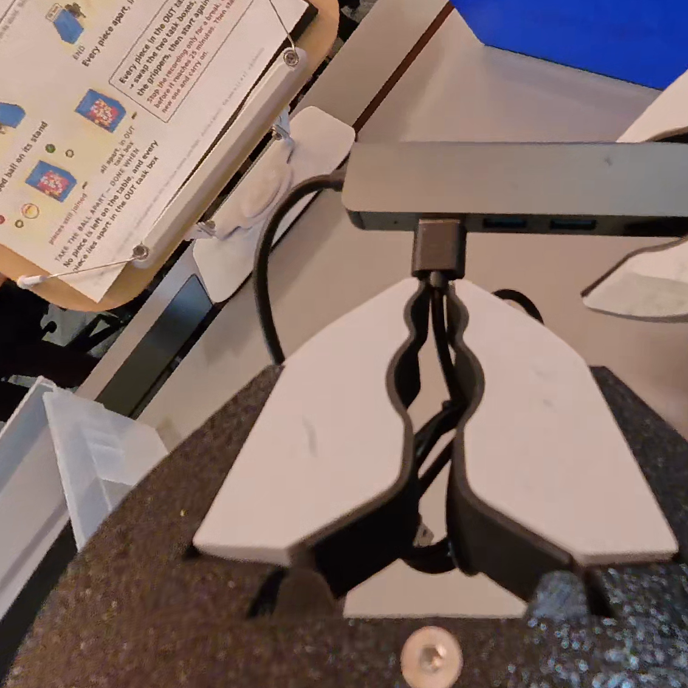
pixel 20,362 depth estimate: 1958 mm
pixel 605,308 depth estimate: 134 mm
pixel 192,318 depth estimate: 560 mm
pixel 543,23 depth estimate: 289 mm
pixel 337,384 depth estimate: 92 mm
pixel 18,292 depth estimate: 1822 mm
